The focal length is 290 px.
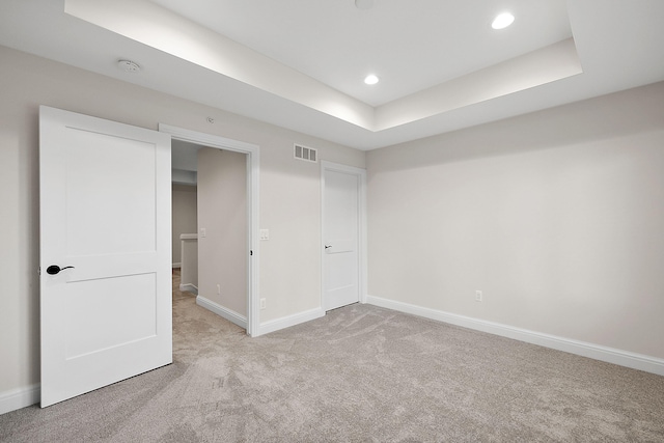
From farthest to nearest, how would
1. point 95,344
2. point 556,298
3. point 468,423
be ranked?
point 556,298
point 95,344
point 468,423

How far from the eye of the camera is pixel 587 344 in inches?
110

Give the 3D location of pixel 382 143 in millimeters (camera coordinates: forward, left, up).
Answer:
(4312, -758, 1172)

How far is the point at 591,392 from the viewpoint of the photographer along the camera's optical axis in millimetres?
2186

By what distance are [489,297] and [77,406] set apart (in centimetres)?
394

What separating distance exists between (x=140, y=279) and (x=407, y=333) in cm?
281

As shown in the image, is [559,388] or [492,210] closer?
[559,388]

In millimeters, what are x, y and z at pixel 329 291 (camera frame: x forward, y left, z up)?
(4270, 39, -1036)

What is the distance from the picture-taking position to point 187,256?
555 cm

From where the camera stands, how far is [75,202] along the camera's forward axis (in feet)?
6.92

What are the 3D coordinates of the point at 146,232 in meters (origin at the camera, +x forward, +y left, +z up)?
(2.47, 1.60, -0.10)

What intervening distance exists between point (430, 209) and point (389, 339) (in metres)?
1.81

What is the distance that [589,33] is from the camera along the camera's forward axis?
6.06ft

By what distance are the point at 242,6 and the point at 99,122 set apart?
4.60 feet

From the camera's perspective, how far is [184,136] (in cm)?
276

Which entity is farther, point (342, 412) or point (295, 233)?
point (295, 233)

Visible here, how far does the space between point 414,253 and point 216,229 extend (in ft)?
9.58

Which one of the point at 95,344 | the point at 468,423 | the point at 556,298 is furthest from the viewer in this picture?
the point at 556,298

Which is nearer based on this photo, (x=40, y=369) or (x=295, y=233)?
(x=40, y=369)

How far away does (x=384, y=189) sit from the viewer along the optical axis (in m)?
4.50

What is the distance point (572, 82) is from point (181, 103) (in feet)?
11.5

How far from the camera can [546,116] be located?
3018mm

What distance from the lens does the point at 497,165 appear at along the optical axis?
3354 mm
